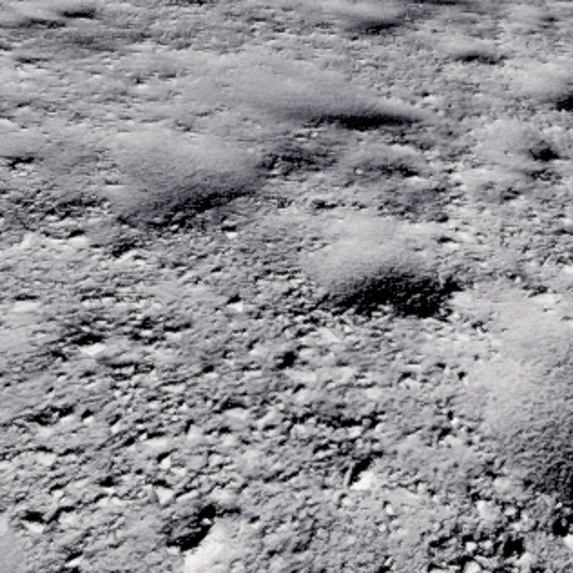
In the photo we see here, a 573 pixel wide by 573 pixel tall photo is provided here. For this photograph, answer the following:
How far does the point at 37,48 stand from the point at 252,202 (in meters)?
2.49

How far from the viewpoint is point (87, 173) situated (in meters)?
3.10

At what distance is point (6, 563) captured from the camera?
163 centimetres

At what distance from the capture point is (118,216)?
2.85 metres

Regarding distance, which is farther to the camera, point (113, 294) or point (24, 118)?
point (24, 118)

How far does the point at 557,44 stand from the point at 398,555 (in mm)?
6546

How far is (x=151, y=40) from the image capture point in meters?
4.82

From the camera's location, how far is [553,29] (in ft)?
22.8

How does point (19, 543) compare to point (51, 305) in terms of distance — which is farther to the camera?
point (51, 305)

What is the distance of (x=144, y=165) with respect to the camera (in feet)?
10.7

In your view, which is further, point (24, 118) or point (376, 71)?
point (376, 71)

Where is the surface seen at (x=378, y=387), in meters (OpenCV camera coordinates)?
(0.35, 0.38, 2.33)

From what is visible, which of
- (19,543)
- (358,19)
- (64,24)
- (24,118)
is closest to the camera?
(19,543)

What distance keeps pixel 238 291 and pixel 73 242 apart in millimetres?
803

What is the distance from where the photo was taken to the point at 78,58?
4273mm

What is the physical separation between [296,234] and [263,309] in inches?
23.8

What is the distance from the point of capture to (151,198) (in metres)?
3.01

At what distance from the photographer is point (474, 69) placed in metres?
5.56

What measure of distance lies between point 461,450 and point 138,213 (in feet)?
6.01

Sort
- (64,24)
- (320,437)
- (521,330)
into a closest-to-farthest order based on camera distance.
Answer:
(320,437) → (521,330) → (64,24)

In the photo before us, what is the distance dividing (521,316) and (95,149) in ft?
8.10

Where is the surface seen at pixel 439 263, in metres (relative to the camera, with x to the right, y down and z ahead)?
(0.79, -0.13, 3.02)

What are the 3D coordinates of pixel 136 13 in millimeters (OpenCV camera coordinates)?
(-1437, -2625, 5300)
